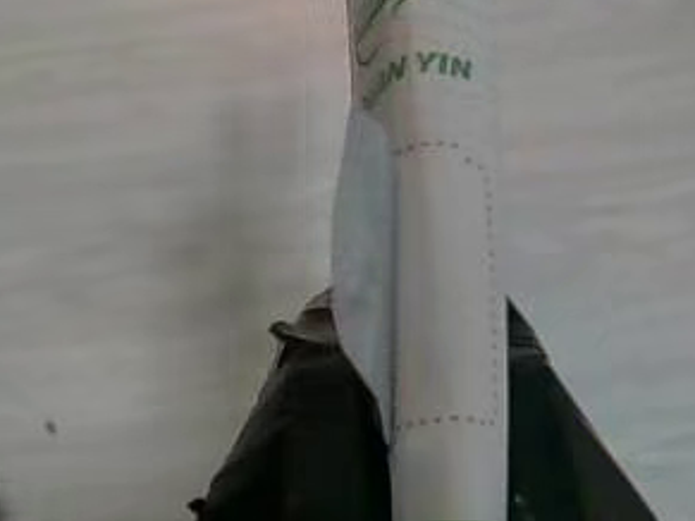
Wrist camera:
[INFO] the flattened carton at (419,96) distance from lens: 3 in.
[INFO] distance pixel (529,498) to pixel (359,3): 2 in.
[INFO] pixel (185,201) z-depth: 27 in.
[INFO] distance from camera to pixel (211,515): 3 in.
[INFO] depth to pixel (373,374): 3 in.
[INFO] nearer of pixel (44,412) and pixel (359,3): Pixel (359,3).
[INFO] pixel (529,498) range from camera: 3 in.
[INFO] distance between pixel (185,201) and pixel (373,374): 24 in.
